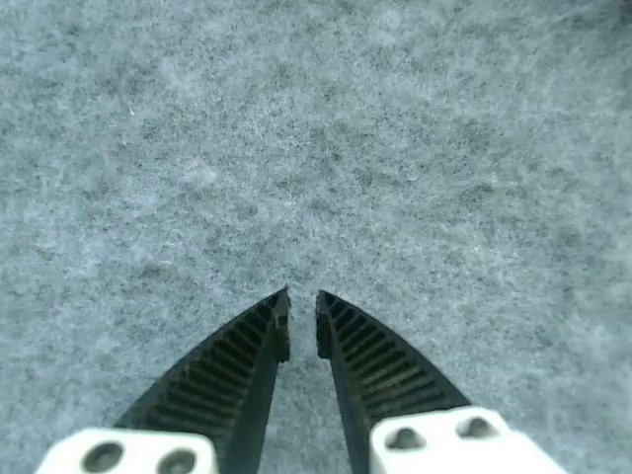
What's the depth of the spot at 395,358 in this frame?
9.5cm
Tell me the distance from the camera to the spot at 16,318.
14.1cm
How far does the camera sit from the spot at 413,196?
13.3cm
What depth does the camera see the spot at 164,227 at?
13.8cm
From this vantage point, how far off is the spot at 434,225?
13.2cm
